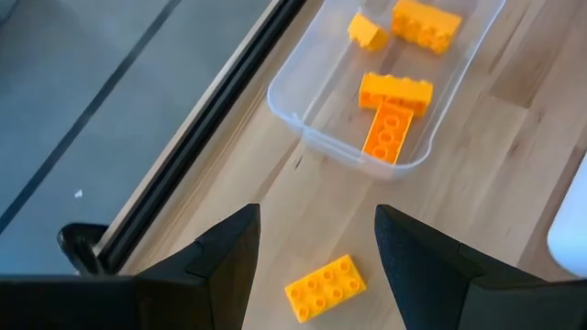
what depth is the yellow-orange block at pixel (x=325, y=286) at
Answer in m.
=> It's about 0.256 m away.
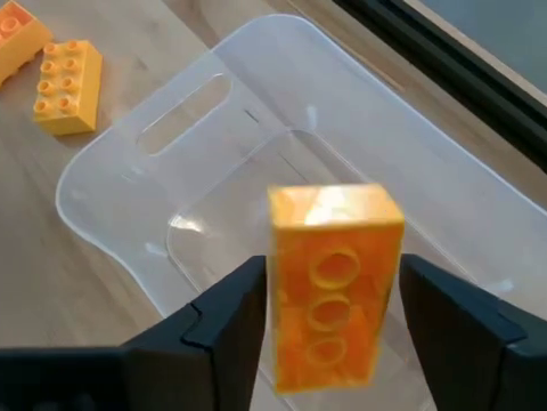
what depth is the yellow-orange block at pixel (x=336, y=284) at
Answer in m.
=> It's about 0.093 m away.
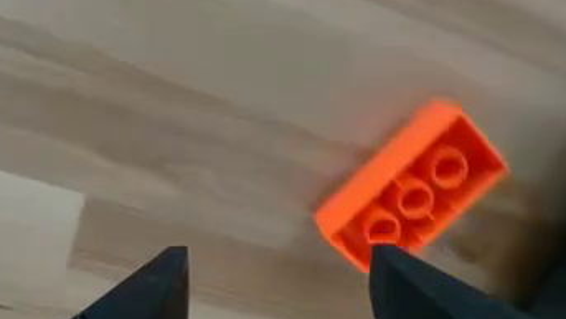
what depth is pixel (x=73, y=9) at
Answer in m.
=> It's about 0.176 m away.
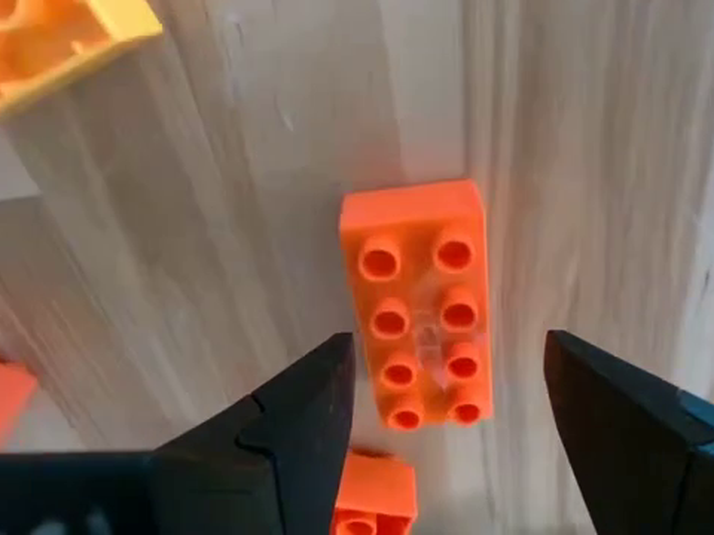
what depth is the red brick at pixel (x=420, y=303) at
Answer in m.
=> It's about 0.112 m away.
